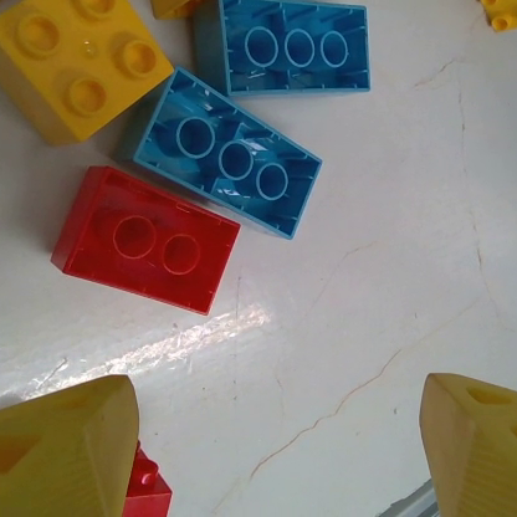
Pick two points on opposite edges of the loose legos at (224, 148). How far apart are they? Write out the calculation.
Actual size ≈ 3.1 cm
Edge pixels: (202, 196), (243, 110)
Size in the image = √((243 - 202)² + (196 - 110)²) = 95 px
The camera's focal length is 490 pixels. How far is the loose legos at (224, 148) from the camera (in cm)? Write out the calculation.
Distance = focal length × actual size / size in the image = 490 × 3.1 / 95 = 16.0 cm
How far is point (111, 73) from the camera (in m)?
0.12
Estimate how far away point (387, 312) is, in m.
0.24
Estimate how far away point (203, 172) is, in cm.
16.1
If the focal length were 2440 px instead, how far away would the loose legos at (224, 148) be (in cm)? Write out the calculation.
Distance = focal length × actual size / size in the image = 2440 × 3.1 / 95 = 79.6 cm
